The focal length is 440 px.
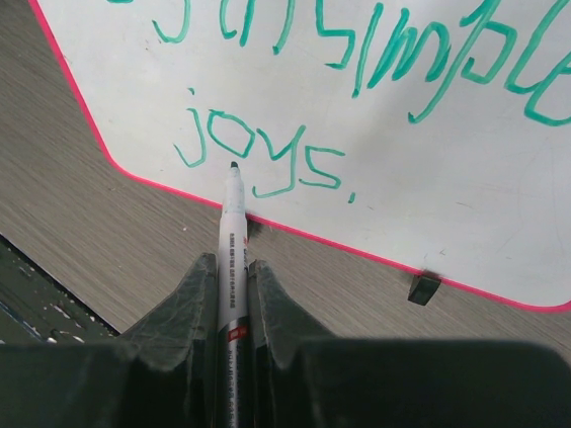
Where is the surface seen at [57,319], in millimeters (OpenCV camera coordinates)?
(-232, 107, 423)

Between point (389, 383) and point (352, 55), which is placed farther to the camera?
point (352, 55)

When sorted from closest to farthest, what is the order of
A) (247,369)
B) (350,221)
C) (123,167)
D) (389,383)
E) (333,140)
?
(389,383) → (247,369) → (333,140) → (350,221) → (123,167)

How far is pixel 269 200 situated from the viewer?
315 mm

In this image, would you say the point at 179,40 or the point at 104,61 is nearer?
the point at 179,40

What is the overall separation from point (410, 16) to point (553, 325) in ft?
0.89

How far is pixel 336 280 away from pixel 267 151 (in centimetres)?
14.1

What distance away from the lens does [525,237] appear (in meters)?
0.25

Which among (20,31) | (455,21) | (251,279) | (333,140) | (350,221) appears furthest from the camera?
(20,31)

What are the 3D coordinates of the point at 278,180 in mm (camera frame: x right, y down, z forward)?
(-5, -22, 292)

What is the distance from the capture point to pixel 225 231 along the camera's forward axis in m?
0.15

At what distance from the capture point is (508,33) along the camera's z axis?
0.551 ft

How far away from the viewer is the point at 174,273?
0.39 meters

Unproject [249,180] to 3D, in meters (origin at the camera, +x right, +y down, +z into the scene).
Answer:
(-0.026, -0.023, 0.304)

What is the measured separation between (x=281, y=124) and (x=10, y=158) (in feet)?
1.03

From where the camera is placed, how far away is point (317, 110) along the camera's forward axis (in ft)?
0.76

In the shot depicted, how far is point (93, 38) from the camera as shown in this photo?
0.24 m

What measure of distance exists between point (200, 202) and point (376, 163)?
181 mm

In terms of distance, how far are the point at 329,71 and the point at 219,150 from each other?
0.10m

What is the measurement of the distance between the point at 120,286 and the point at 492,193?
0.32 metres

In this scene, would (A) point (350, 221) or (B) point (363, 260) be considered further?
(B) point (363, 260)

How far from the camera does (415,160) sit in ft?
0.77

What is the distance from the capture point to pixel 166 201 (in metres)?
0.38
